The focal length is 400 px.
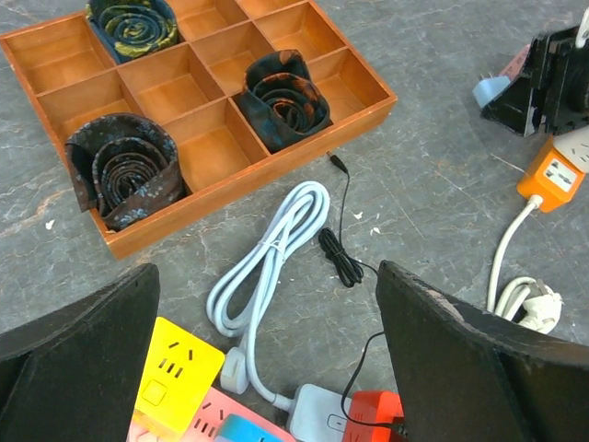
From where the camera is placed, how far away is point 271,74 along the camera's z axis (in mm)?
415

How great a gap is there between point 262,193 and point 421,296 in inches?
13.04

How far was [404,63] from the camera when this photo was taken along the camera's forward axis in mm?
553

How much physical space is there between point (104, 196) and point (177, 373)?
6.51 inches

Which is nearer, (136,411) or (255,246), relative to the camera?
(136,411)

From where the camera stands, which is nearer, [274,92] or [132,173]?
[132,173]

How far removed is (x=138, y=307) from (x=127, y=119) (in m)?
0.275

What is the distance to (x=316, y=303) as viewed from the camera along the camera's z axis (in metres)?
0.394

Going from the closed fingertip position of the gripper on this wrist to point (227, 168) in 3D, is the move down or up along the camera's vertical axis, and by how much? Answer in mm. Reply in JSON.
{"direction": "up", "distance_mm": 75}

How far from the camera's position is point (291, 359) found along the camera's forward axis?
0.368 m

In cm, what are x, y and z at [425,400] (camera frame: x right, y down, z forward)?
(3.4, 4.6, 10.4)

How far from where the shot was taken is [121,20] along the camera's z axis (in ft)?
1.389

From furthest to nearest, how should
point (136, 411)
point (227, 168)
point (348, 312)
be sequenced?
point (227, 168) > point (348, 312) > point (136, 411)

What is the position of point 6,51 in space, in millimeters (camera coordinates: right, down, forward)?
(-289, -170, 380)

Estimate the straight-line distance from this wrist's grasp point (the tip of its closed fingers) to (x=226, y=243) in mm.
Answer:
258

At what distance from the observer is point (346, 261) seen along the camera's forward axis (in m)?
0.405

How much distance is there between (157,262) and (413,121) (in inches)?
14.02

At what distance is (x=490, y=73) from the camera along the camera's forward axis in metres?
0.578

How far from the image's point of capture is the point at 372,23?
1.877ft

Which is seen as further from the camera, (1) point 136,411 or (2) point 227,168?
(2) point 227,168

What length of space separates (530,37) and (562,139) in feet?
0.806

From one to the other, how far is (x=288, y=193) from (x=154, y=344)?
19.7 centimetres

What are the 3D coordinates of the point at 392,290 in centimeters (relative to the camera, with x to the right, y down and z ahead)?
(3.2, 2.3, 13.1)

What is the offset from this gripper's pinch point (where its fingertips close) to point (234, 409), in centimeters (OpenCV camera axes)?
(-3.8, 13.2, 16.7)

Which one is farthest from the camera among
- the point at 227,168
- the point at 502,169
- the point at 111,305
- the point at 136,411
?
the point at 502,169

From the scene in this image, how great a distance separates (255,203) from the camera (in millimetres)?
424

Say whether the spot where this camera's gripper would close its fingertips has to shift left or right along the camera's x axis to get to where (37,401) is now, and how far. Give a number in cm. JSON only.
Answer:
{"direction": "left", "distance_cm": 3.6}
